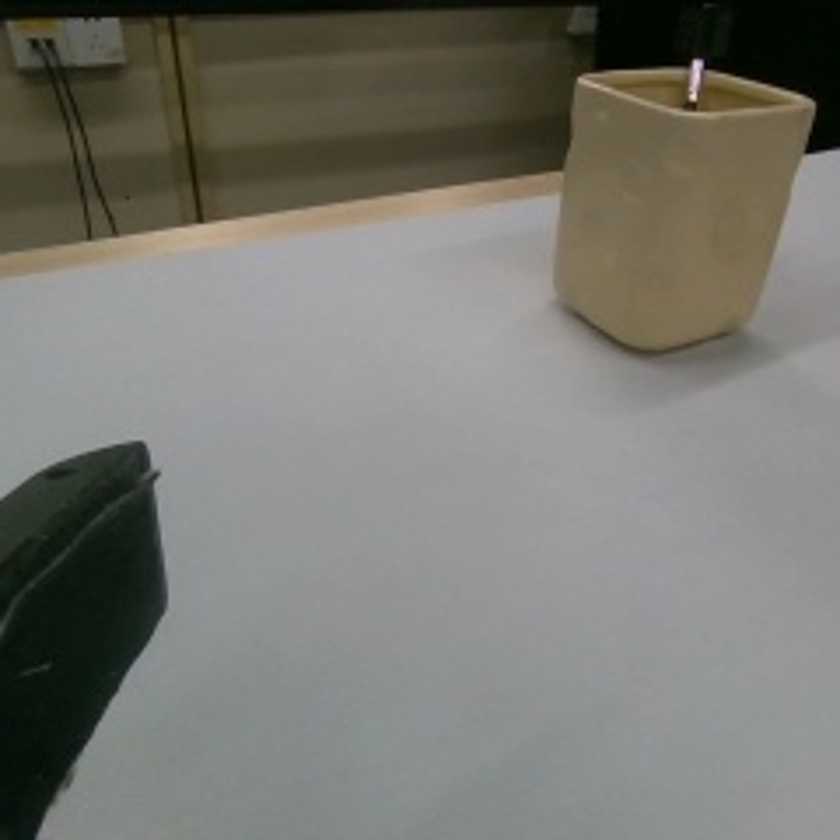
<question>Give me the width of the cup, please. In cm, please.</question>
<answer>Around 9.9 centimetres.</answer>
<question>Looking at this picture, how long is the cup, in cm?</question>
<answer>Around 14.5 centimetres.</answer>
